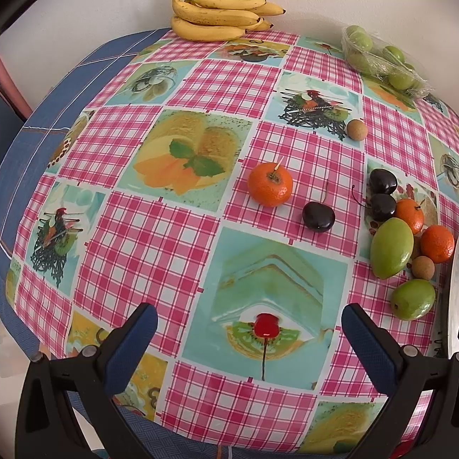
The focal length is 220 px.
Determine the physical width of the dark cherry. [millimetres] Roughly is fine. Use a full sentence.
A gripper closing on the dark cherry needs an opening of about 28 mm.
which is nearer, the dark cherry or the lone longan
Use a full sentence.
Looking at the dark cherry and the lone longan, what sits nearer the lens is the dark cherry.
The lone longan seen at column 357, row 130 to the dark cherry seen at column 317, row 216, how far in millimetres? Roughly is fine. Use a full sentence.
Taking depth into account, the lone longan and the dark cherry are 126 mm apart.
